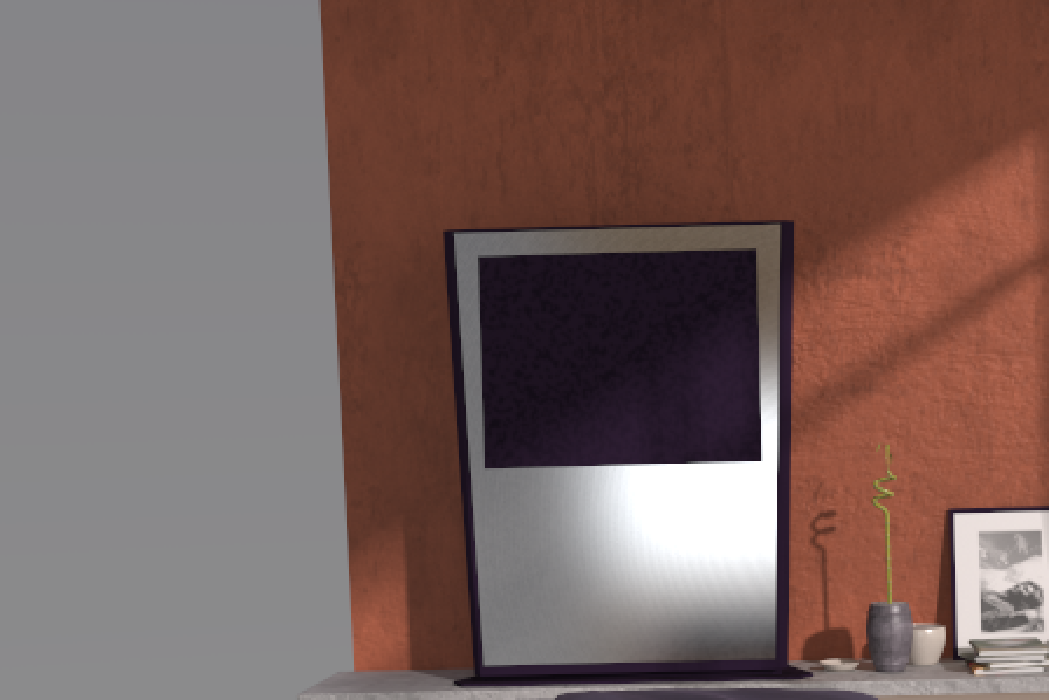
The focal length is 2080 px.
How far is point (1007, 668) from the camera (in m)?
7.33
